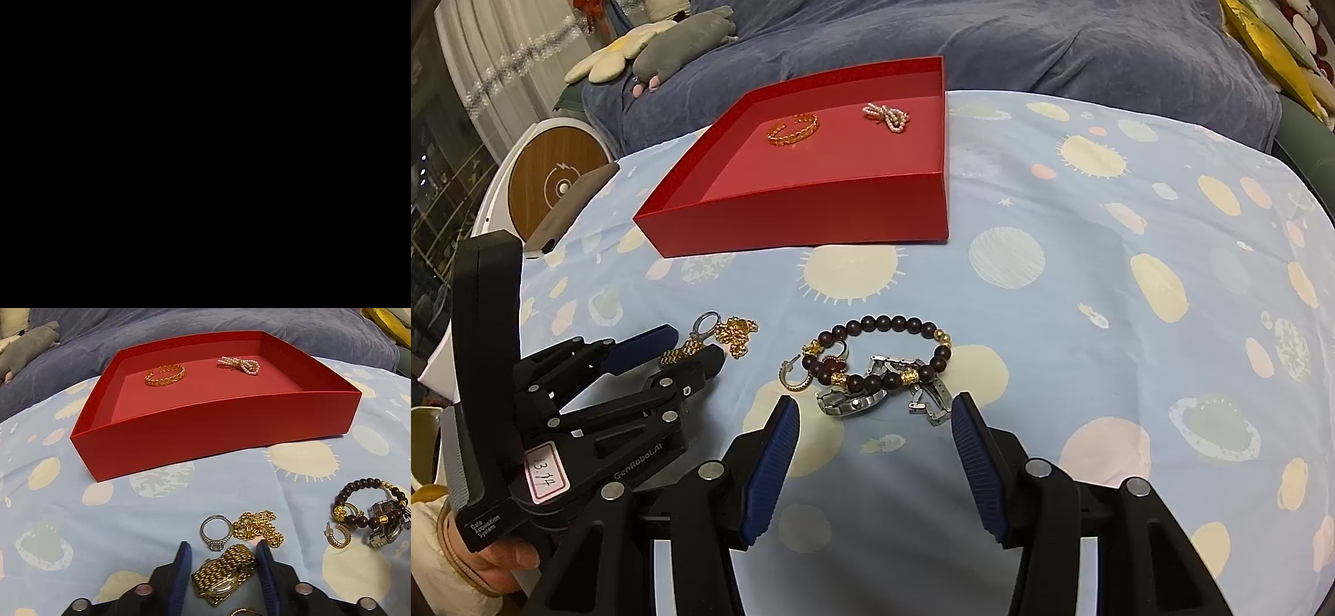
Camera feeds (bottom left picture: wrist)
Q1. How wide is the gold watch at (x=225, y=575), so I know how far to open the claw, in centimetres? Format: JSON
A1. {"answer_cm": 2.1}

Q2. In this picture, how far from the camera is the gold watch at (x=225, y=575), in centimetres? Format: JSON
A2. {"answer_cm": 11.2}

